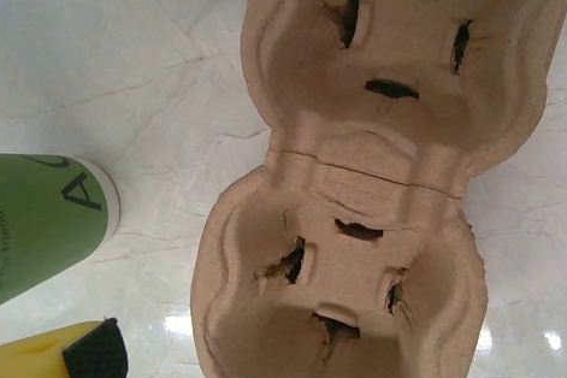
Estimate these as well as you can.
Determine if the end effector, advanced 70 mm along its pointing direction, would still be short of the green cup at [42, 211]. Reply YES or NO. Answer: YES
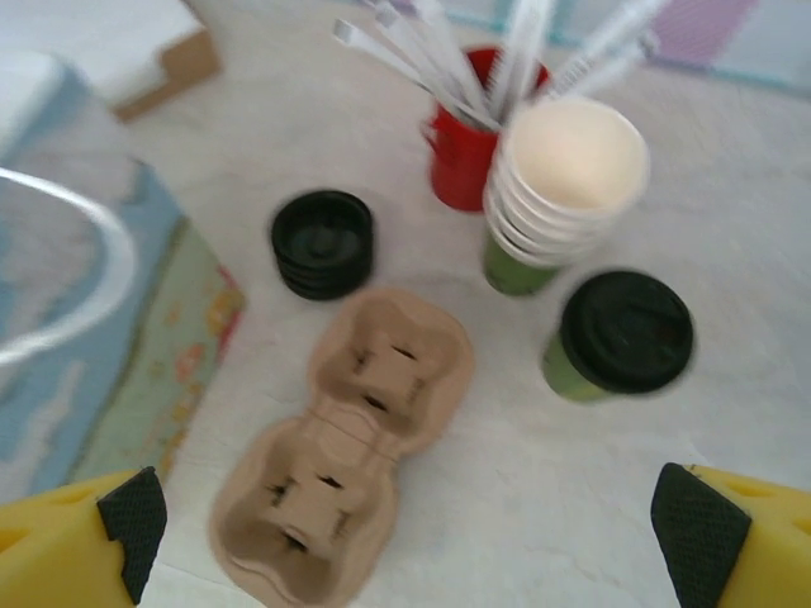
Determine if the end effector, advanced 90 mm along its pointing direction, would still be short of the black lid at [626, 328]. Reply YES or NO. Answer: YES
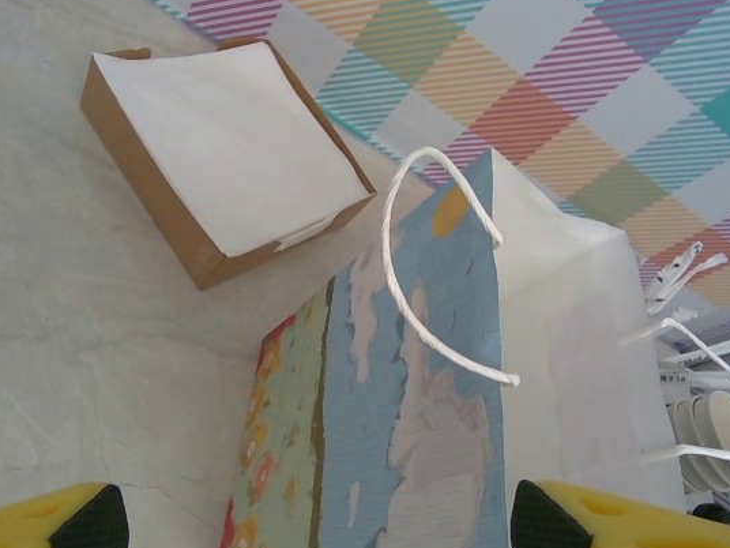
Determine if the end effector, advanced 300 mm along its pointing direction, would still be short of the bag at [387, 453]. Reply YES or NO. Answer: NO
